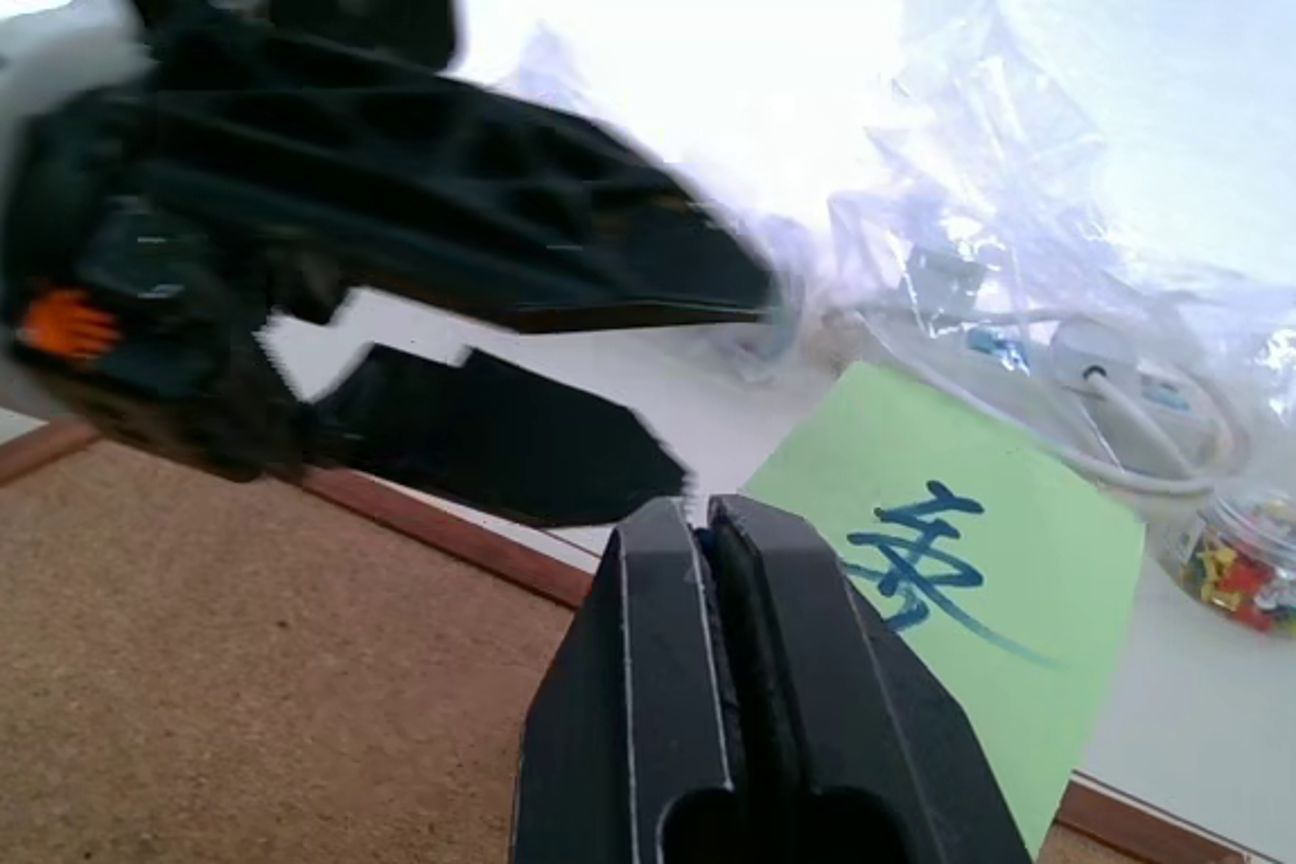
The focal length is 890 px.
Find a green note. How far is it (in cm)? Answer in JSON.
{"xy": [969, 558], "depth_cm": 13.1}
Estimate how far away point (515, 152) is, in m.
0.11
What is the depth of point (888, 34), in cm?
46.8
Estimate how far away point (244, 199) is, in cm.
11.5
